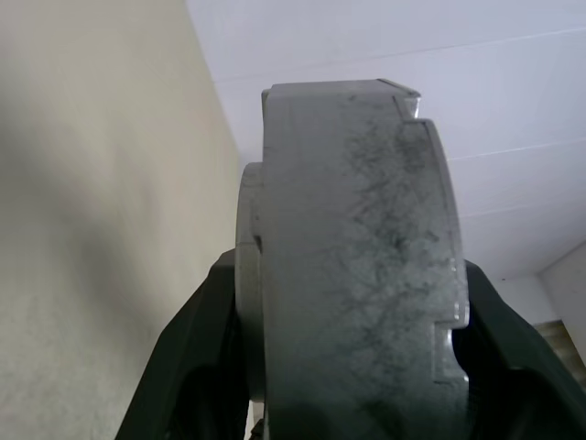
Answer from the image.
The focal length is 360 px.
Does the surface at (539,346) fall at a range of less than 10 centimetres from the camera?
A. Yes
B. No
A
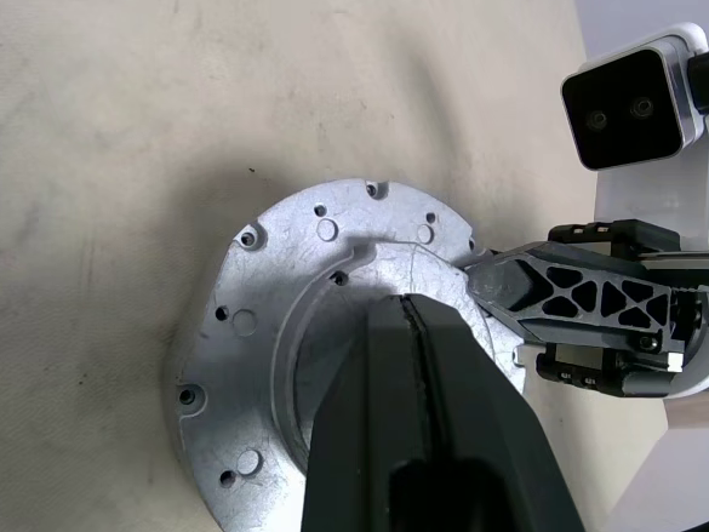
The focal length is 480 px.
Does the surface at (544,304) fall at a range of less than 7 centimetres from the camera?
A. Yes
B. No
B
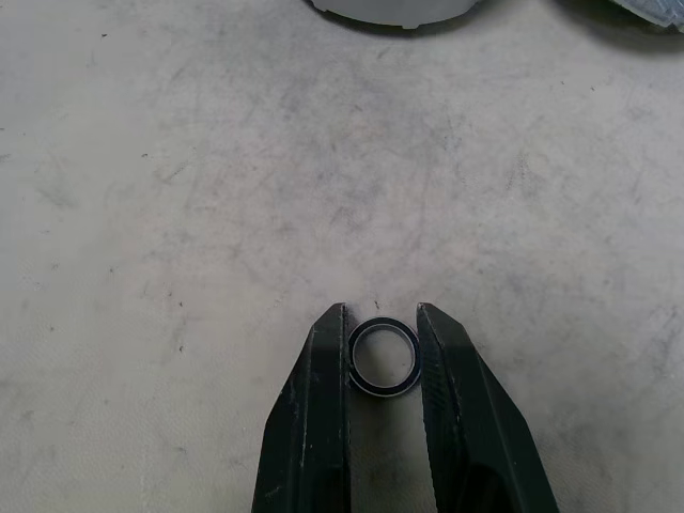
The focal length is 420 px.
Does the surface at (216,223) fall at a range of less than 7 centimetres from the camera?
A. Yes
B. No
B
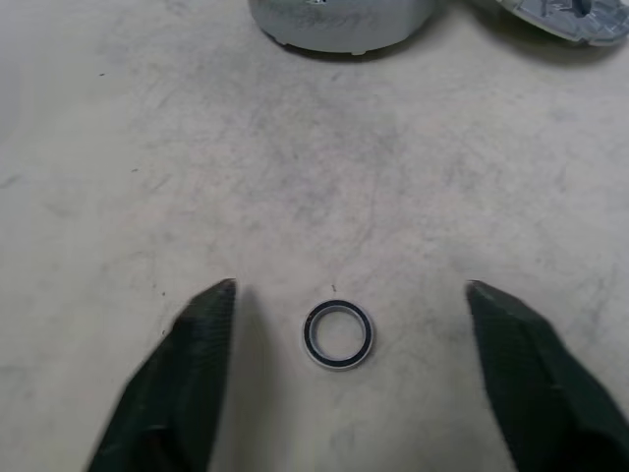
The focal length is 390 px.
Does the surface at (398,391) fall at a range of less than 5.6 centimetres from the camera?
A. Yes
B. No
B
